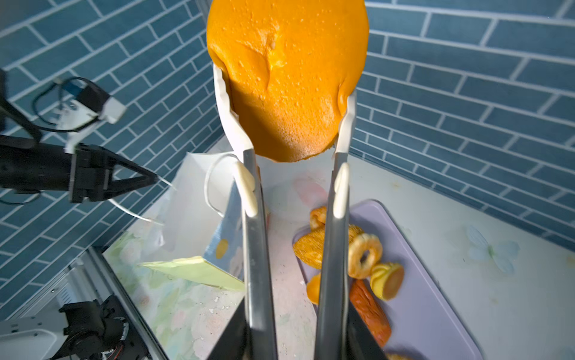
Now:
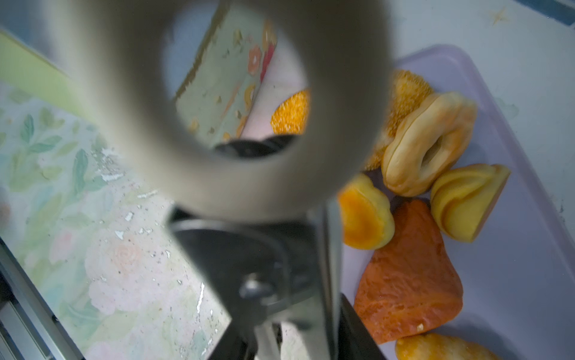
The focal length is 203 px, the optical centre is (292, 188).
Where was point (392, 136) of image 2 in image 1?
hidden
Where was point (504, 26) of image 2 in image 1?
[398, 189]
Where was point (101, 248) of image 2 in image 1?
[200, 319]
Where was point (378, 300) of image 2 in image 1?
hidden
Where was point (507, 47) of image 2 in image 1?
[401, 199]
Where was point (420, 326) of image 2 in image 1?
hidden
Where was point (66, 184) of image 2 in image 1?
[181, 282]
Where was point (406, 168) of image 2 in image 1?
[352, 266]
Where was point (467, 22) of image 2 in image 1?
[381, 187]
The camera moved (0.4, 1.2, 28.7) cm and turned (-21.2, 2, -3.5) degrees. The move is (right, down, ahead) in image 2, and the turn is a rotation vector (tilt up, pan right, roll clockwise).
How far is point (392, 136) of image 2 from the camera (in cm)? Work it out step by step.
Same point in image 1: hidden, so can't triangulate
Depth by eye ≈ 19.0 cm
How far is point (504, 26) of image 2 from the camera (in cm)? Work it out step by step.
Same point in image 1: (398, 189)
Lens distortion: small, but non-square pixels can throw off triangulation
Depth by eye ≈ 27.8 cm
